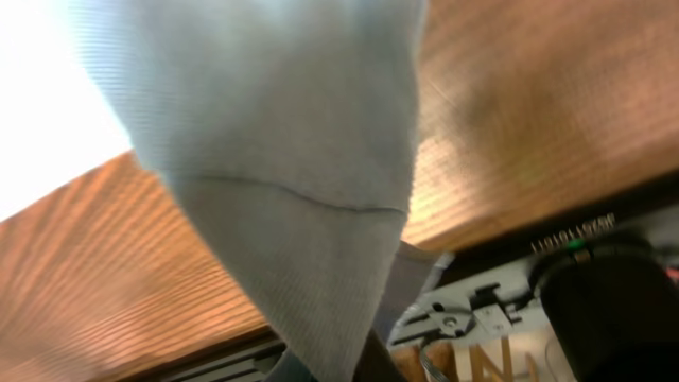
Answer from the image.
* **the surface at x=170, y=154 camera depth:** 193 millimetres
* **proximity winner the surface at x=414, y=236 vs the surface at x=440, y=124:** the surface at x=440, y=124
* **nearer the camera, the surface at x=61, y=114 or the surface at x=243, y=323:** the surface at x=61, y=114
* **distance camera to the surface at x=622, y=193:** 192 millimetres
